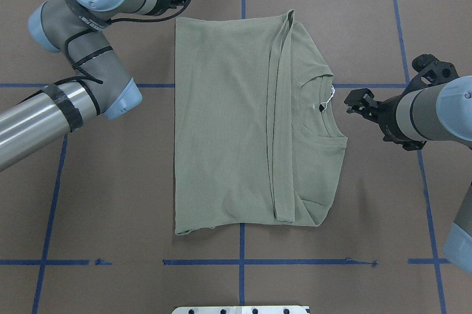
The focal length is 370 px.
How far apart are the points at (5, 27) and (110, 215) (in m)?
0.572
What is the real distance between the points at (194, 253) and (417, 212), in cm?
47.7
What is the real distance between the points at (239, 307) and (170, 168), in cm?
31.8
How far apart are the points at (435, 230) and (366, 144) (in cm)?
22.8
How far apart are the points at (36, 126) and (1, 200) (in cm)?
34.9
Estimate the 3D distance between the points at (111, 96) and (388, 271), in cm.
62.9
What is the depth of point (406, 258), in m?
0.762
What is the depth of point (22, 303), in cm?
72.7
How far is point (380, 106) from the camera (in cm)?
61.4
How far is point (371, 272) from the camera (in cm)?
75.4
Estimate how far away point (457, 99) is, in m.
0.420
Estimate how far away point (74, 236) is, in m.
0.767
